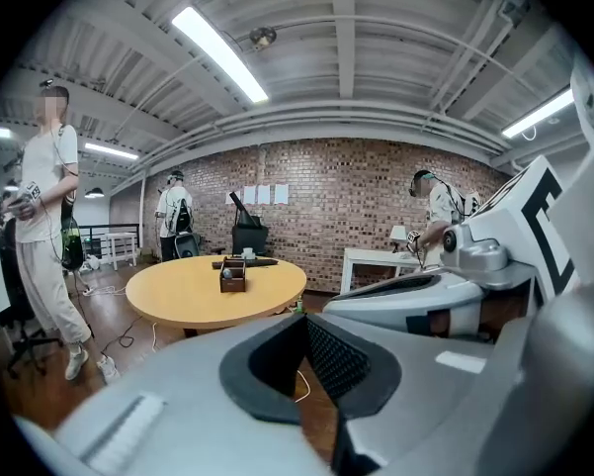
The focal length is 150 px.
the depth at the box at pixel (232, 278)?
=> 58.2 centimeters
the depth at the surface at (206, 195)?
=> 259.3 centimeters
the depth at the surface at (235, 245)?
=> 197.9 centimeters
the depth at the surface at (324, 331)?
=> 8.2 centimeters
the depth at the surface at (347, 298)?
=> 10.3 centimeters
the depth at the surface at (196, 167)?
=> 263.6 centimeters
